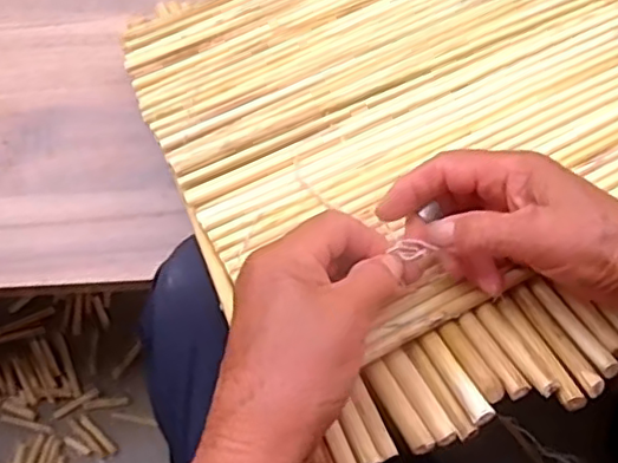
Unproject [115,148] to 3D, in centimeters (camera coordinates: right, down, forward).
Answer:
(-15.4, -6.9, 59.5)

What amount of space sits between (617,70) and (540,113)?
0.071 m

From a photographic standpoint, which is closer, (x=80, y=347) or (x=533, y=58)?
(x=533, y=58)

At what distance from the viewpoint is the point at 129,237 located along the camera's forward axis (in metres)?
0.569

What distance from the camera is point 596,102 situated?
43.2cm

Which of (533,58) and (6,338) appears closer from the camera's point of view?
(533,58)

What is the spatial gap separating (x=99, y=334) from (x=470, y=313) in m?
0.568

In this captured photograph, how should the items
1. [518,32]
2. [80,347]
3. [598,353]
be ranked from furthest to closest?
[80,347]
[518,32]
[598,353]

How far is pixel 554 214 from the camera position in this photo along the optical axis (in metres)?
0.295

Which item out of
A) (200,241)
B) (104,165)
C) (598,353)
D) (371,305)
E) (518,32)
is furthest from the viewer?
(104,165)

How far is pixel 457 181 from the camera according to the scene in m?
0.328

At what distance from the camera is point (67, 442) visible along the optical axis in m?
0.795

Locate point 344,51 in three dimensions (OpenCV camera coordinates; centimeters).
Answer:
(2.7, -13.0, 50.0)

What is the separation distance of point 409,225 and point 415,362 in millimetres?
69

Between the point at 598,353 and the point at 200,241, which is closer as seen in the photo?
the point at 598,353

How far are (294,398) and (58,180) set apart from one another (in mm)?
390

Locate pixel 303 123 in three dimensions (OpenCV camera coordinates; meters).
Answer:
(-0.002, -0.070, 0.453)

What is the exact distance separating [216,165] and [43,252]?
0.651ft

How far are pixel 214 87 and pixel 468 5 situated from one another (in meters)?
0.195

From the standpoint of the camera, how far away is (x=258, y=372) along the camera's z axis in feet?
0.885

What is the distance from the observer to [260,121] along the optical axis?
0.462 meters

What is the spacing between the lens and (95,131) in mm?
602

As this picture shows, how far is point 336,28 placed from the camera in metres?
0.523
